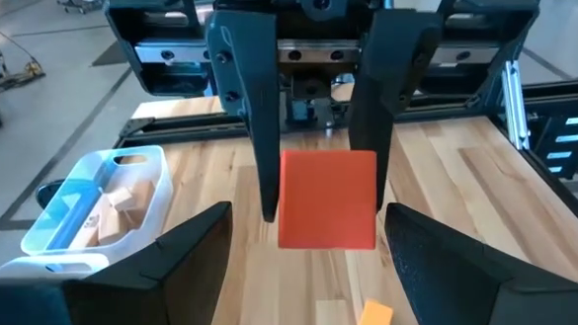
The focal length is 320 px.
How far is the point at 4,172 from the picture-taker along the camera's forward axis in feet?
6.894

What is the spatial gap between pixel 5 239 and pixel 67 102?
5.111 ft

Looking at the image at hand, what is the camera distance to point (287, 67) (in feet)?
0.533

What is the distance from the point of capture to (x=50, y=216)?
42.9 centimetres

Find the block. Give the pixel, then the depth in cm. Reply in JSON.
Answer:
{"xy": [328, 200], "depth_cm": 10.8}

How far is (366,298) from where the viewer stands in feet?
1.215

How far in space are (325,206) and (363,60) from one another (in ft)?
0.217

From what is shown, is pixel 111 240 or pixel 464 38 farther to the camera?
pixel 111 240

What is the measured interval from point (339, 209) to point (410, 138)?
0.520m

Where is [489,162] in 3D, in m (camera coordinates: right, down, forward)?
(0.323, 0.000, 0.516)

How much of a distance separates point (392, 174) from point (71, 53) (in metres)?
4.420

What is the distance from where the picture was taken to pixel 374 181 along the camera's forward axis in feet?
0.357

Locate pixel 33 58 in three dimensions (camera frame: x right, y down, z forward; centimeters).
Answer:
(-287.3, -116.5, 352.9)

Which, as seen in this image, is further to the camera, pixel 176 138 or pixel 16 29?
pixel 16 29

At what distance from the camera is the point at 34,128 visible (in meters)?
2.511

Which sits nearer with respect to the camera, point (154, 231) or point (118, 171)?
point (154, 231)

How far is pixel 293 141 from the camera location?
60.9cm

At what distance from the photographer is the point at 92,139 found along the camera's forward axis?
229.8 cm
